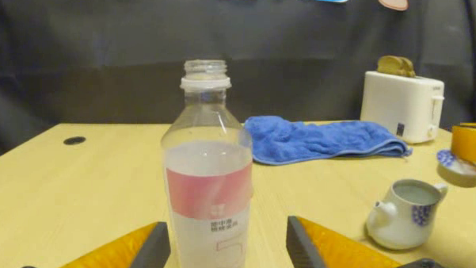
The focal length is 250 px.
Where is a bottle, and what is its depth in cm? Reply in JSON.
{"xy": [207, 140], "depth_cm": 14.7}
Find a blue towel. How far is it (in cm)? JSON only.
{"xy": [287, 143], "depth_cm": 48.7}
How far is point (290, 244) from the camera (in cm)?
12.5
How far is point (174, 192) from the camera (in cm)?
15.9
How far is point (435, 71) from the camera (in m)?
0.654
